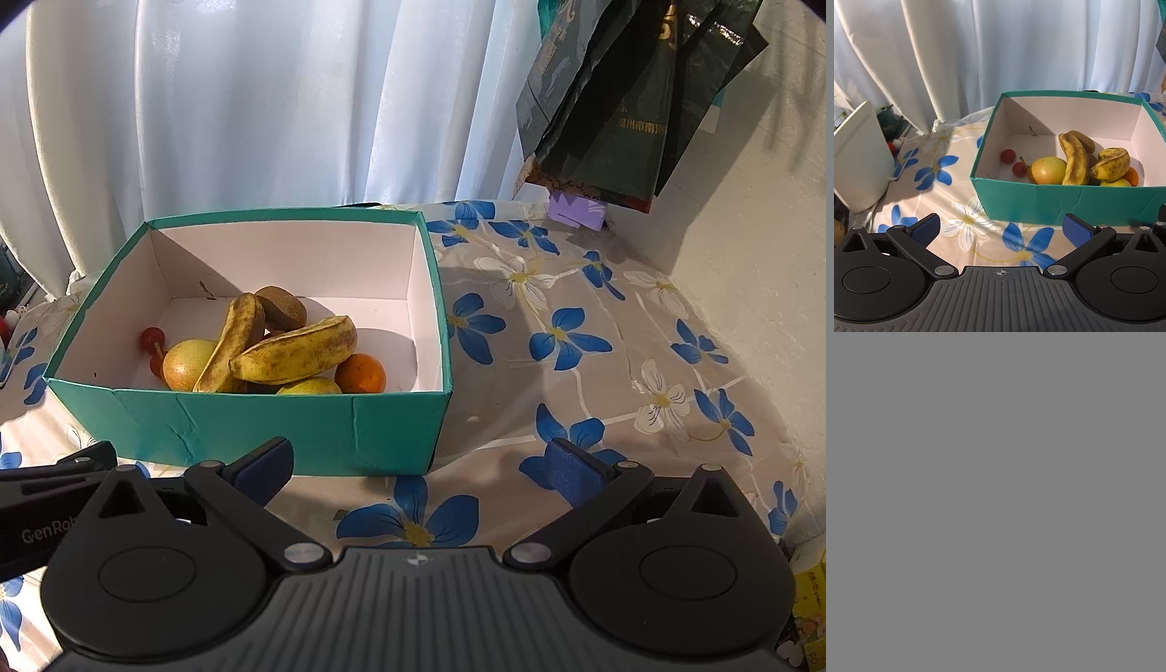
| camera depth of the kiwi located at 282,307 (centimeters) | 33.7 |
| deeper of the yellow-red apple located at 185,362 and the flowered cloth located at 593,336 | flowered cloth |
| camera range to the surface at 122,508 (centimeters) | 6.3 |
| spatial distance the yellow-red apple located at 185,362 to the kiwi located at 282,307 (centimeters) | 10.5 |
| depth to the surface at 517,322 (centimeters) | 41.5 |
